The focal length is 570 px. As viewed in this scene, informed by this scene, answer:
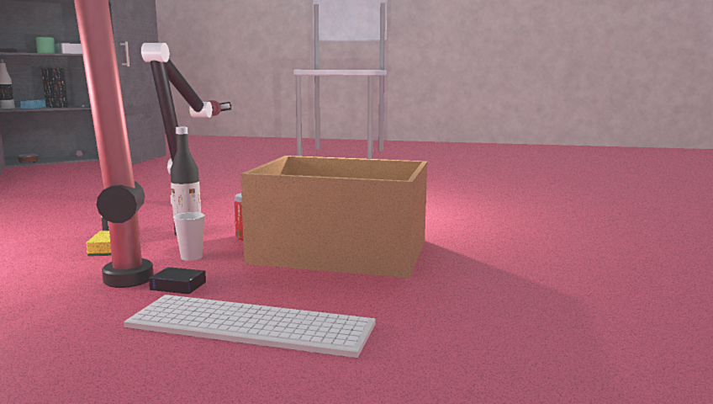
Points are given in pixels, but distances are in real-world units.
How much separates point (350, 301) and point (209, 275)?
352mm

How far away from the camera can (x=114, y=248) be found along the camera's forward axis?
1.214 m

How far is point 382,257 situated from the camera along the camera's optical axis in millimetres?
1282

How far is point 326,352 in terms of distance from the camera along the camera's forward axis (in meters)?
0.929

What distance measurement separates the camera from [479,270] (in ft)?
4.357

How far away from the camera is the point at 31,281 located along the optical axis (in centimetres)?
124.7

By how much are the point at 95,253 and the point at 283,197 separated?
51.7 cm

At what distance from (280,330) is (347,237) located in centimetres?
35.9

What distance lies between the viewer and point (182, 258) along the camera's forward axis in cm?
139.3

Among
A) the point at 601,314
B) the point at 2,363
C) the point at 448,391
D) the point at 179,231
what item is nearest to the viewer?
the point at 448,391

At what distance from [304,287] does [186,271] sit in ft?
0.855

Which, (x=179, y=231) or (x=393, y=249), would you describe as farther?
(x=179, y=231)

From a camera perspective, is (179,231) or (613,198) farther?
(613,198)

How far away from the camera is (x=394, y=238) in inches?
49.82

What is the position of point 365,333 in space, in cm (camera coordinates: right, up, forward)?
(1.5, -22.6, 97.4)

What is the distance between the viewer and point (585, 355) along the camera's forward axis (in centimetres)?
93.1

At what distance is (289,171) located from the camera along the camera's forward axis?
159.5cm

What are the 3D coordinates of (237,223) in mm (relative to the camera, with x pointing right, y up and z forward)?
(-324, -58, 1547)

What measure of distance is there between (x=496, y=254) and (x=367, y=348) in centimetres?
60.9

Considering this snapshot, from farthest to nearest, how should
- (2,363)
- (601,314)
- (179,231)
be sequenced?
1. (179,231)
2. (601,314)
3. (2,363)

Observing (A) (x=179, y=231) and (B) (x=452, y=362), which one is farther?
(A) (x=179, y=231)

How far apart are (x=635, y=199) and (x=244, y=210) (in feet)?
4.896

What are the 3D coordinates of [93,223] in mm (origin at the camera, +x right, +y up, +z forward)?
(-796, -65, 1722)
